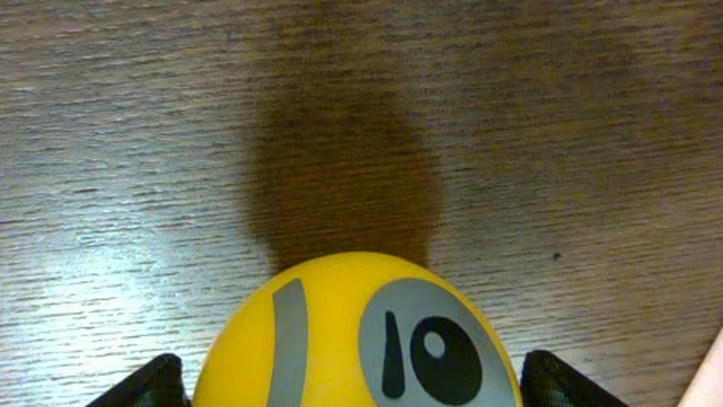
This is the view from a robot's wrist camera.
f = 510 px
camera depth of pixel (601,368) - 13.7 centimetres
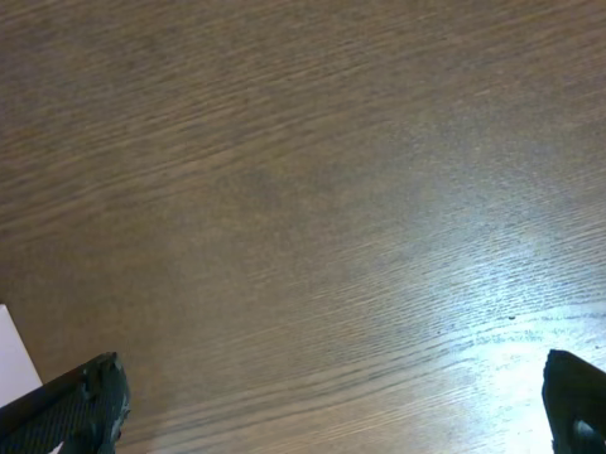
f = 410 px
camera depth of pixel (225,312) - 25.5 centimetres
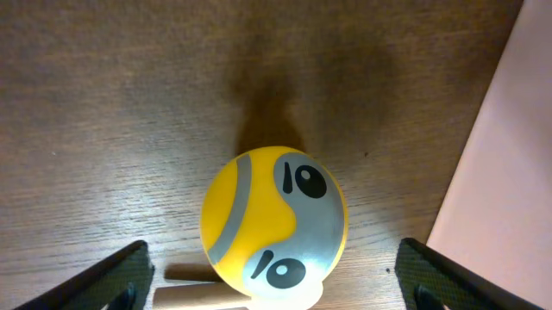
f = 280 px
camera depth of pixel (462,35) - 11.0 centimetres
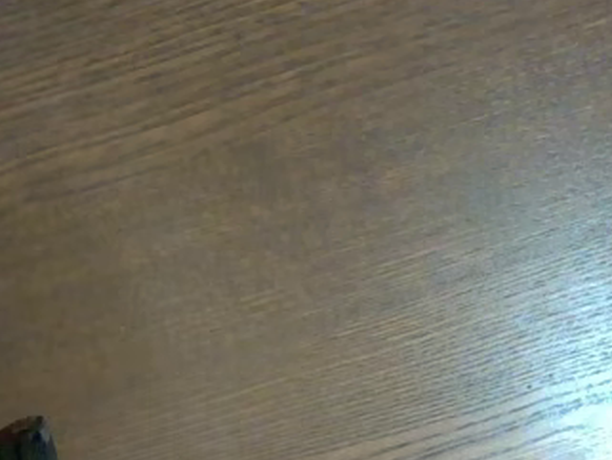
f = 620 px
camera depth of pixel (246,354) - 25.6 centimetres
